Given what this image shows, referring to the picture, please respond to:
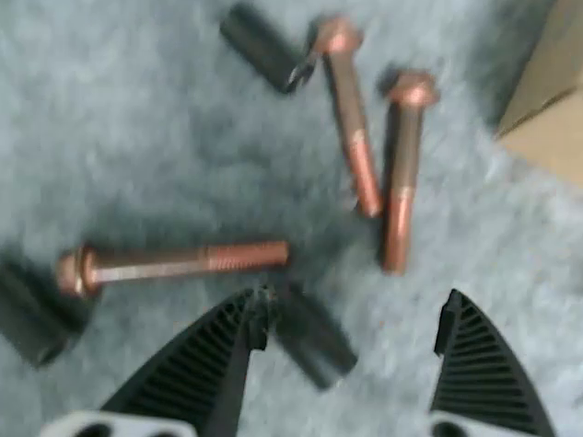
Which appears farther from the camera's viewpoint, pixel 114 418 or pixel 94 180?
pixel 94 180

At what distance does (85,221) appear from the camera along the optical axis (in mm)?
146

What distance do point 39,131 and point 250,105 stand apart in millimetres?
76

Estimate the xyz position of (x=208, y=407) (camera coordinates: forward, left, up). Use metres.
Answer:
(0.082, 0.016, -0.037)

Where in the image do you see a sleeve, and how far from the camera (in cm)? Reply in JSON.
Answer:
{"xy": [314, 339], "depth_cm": 13.0}

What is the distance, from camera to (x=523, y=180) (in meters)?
0.151

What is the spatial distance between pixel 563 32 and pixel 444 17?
44 millimetres

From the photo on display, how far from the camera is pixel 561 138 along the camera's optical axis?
0.422 ft

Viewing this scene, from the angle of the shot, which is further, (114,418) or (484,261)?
(484,261)

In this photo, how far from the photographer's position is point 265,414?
137 millimetres

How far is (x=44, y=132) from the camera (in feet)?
0.495

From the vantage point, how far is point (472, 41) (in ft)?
0.529

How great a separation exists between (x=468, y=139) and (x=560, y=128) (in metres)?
0.034

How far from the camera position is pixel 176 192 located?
14.8 cm

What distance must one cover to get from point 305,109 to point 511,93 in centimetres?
7.9

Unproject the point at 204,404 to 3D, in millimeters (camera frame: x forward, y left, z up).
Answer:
(83, 17, -37)

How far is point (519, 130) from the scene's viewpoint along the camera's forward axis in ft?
0.449

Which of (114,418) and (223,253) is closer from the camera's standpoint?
(114,418)
